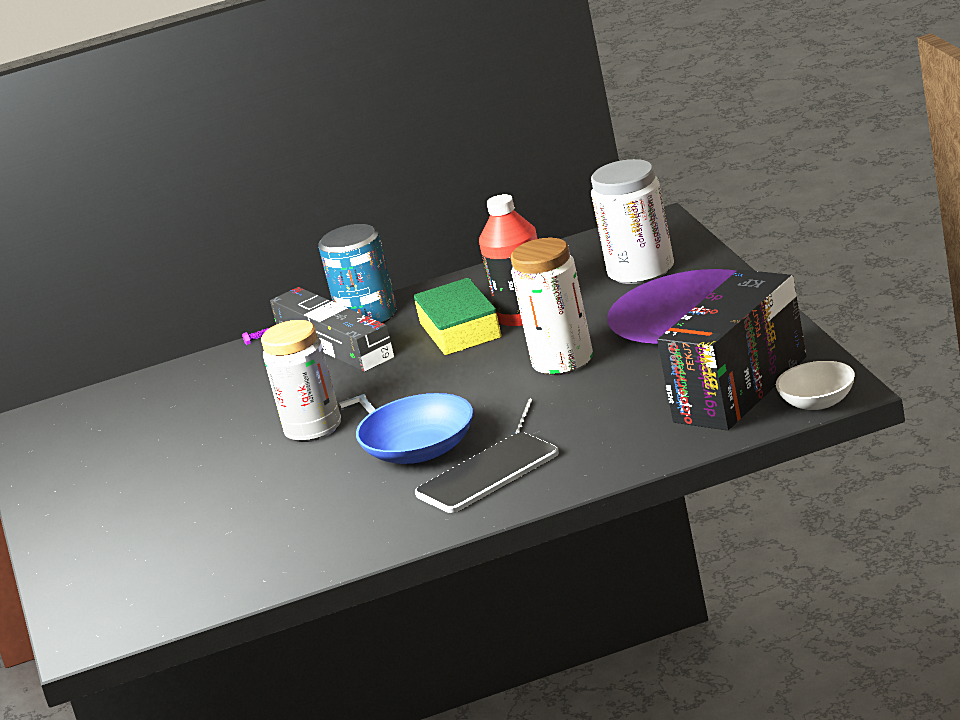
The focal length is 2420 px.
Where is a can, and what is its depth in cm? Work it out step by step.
Position in the image: (358, 271)
Edges: (345, 226), (367, 316)
Size in the image = sqrt((367 - 345)^2 + (316 - 226)^2) = 93 px
Physical size: about 11.3 cm
Depth = focal length * physical size / size in the image = 2420 * 11.3 / 93 = 294.0 cm
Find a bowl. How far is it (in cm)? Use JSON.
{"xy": [815, 384], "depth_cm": 253.1}
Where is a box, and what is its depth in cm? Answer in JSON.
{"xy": [337, 328], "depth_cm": 282.1}
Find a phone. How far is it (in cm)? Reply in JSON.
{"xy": [486, 472], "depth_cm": 250.4}
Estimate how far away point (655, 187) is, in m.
2.827
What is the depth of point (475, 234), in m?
3.299
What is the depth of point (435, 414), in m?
2.634
